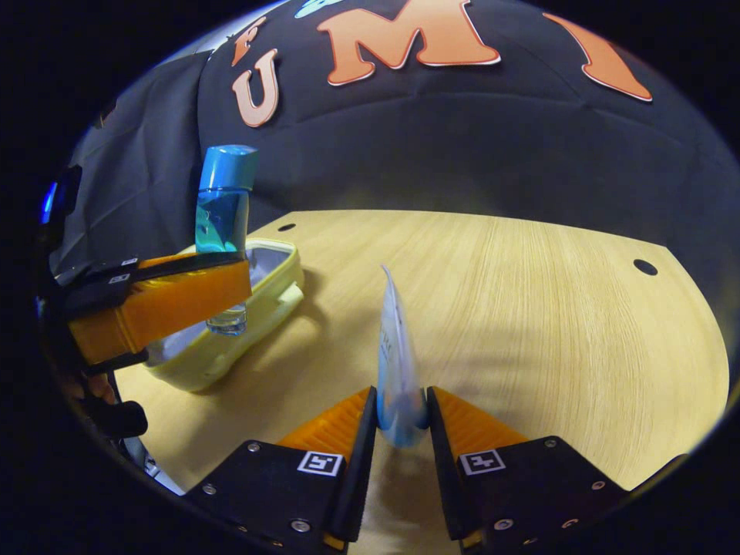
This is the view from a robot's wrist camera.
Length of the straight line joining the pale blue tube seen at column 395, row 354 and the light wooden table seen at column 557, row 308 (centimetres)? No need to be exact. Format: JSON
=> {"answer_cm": 25}
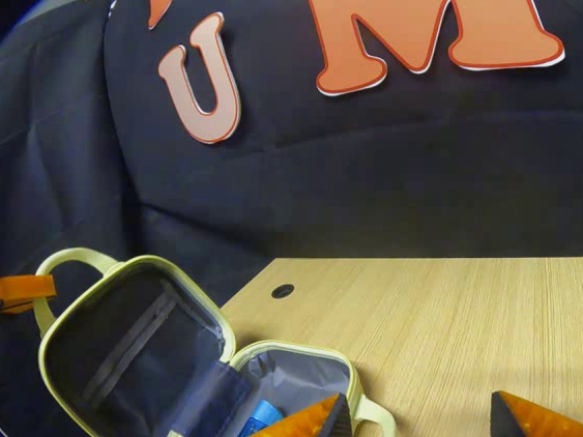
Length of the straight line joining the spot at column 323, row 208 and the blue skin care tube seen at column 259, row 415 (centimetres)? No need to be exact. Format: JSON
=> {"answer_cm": 42}
